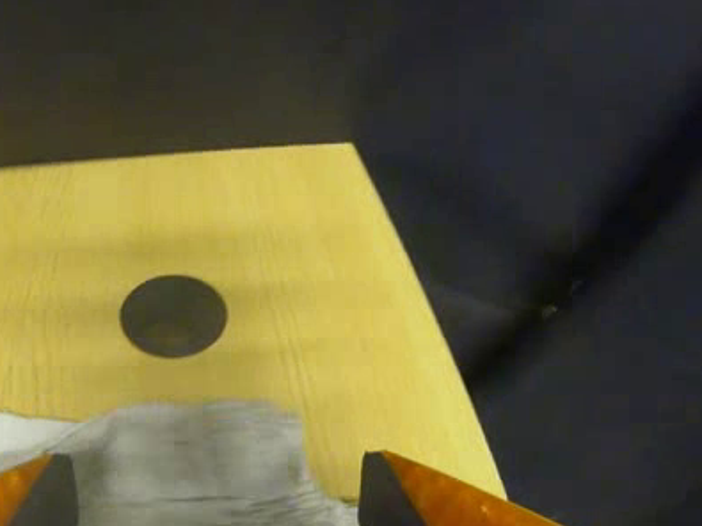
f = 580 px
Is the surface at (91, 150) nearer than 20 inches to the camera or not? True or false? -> true
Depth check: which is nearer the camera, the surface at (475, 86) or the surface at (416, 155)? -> surface at (475, 86)
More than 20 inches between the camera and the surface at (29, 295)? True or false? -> false
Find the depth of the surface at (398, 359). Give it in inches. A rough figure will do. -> 11
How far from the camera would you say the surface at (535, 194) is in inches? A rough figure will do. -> 16
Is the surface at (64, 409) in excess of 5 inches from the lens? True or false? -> true
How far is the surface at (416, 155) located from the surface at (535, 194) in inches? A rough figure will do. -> 4
